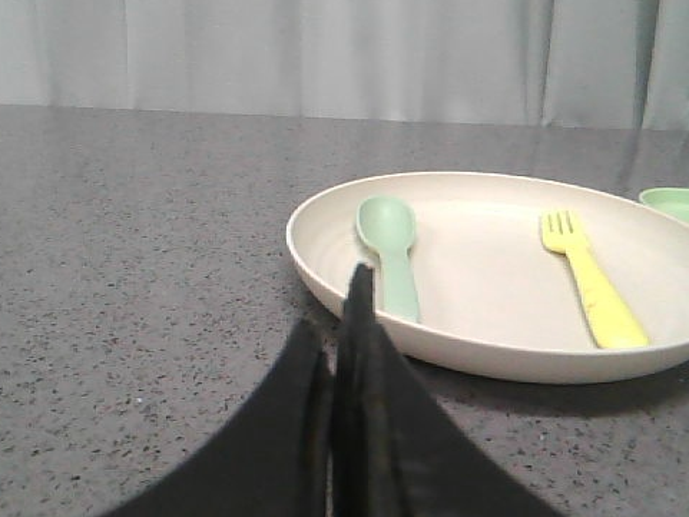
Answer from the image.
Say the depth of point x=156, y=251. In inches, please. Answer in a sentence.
Point x=156, y=251 is at a depth of 15.9 inches.
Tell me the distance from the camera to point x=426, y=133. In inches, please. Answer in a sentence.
The camera is separated from point x=426, y=133 by 27.3 inches.
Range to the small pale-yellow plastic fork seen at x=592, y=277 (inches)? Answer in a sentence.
From the look of it, the small pale-yellow plastic fork seen at x=592, y=277 is 14.2 inches from the camera.
